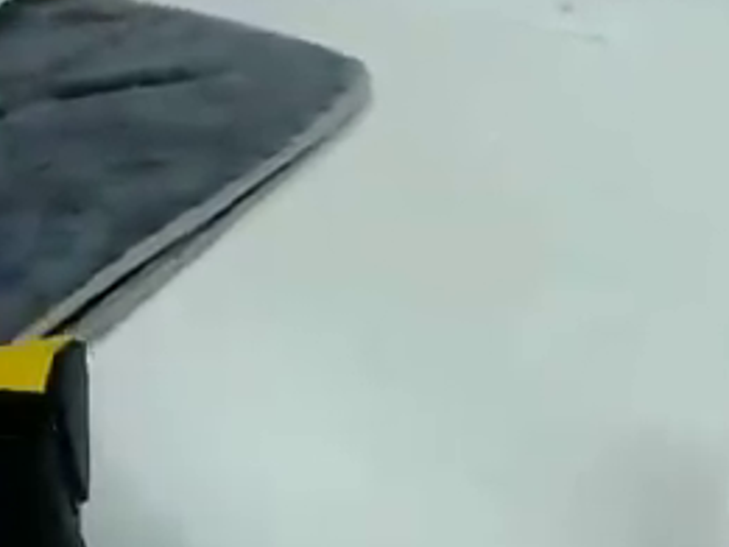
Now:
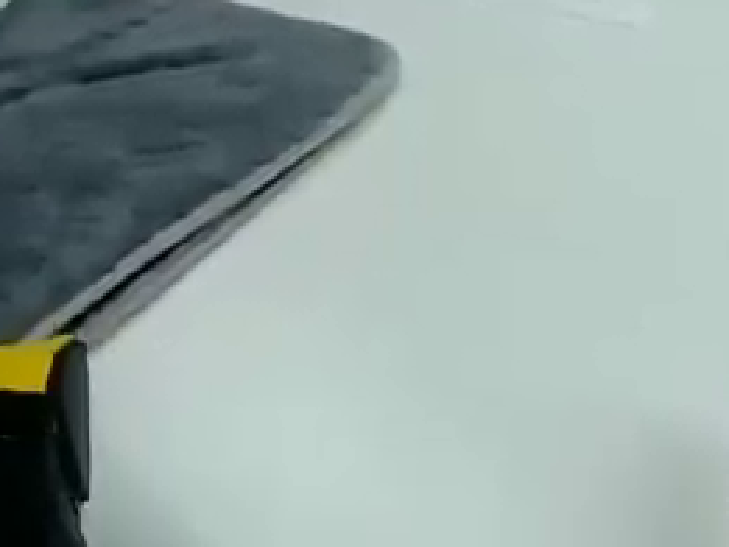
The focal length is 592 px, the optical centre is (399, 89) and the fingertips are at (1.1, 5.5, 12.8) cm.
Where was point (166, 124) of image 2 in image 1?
[141, 141]
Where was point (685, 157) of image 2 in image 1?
[661, 168]
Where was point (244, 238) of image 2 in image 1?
[216, 253]
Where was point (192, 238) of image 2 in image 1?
[164, 253]
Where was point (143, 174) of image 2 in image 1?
[118, 191]
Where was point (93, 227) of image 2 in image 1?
[69, 243]
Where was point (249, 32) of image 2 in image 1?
[224, 49]
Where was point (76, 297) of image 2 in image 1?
[52, 311]
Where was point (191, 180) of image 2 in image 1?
[164, 196]
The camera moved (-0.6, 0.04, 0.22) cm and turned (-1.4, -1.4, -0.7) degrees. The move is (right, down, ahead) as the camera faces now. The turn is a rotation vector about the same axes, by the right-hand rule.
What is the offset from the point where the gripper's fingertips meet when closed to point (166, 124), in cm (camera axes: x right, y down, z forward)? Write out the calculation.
Same point in image 1: (141, 141)
Lens distortion: too large to triangulate
Estimated depth ≈ 24.8 cm
Right of the camera ≈ -10.4 cm
Down from the camera ≈ 1.5 cm
From the fingertips = (right, down, depth) − fingertips = (-10.4, 1.5, 24.8) − (1.1, 5.5, 12.8) = (-11.5, -4.0, 12.0) cm
Would closing now pinch that exact spot? no
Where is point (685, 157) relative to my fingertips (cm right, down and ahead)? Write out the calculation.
Same point in image 1: (661, 168)
Lens distortion: too large to triangulate
Estimated depth ≈ 21.5 cm
Right of the camera ≈ 11.4 cm
Down from the camera ≈ 2.7 cm
From the fingertips = (right, down, depth) − fingertips = (11.4, 2.7, 21.5) − (1.1, 5.5, 12.8) = (10.3, -2.8, 8.7) cm
Would closing now pinch that exact spot? no
